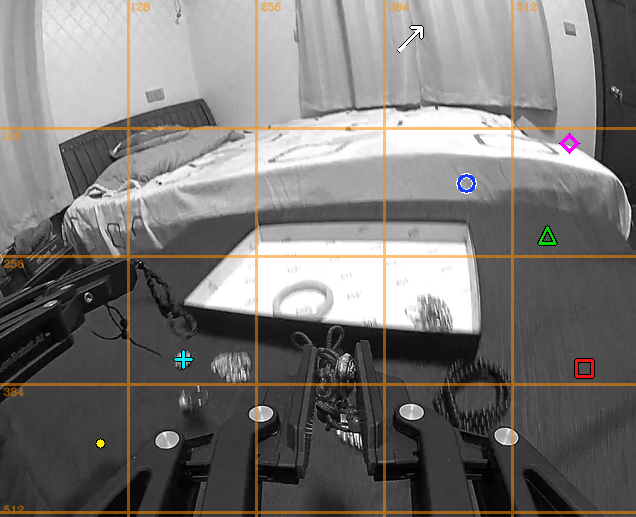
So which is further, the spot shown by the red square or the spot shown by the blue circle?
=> The spot shown by the blue circle.
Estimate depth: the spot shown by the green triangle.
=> 0.377m.
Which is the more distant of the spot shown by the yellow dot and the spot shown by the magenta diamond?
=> The spot shown by the magenta diamond.
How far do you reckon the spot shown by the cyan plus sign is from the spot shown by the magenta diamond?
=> 2.325m.
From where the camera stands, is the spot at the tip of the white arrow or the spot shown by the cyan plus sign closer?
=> The spot shown by the cyan plus sign.
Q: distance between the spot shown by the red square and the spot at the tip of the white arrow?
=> 1.975m.
